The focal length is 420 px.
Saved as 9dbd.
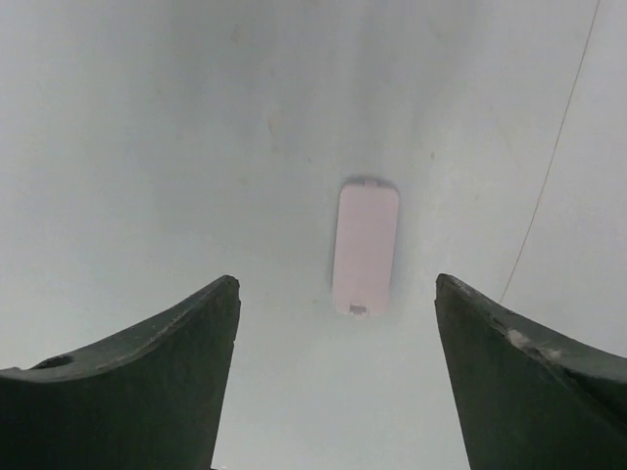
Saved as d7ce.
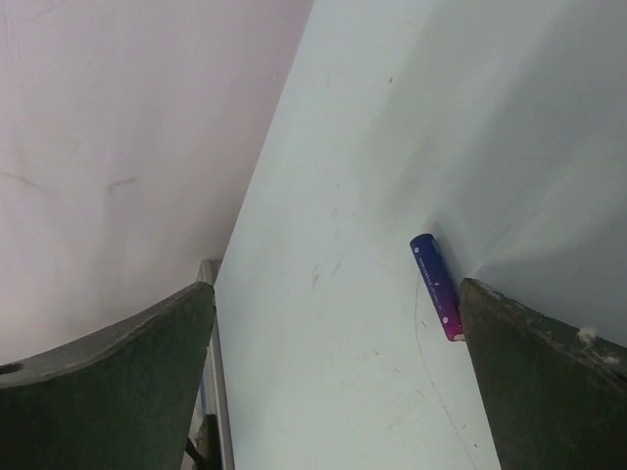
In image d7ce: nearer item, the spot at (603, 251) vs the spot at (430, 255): spot at (603, 251)
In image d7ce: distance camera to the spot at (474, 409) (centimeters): 14.3
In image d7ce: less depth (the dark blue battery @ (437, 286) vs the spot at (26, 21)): dark blue battery @ (437, 286)
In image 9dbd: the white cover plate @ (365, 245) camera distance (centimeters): 19.7
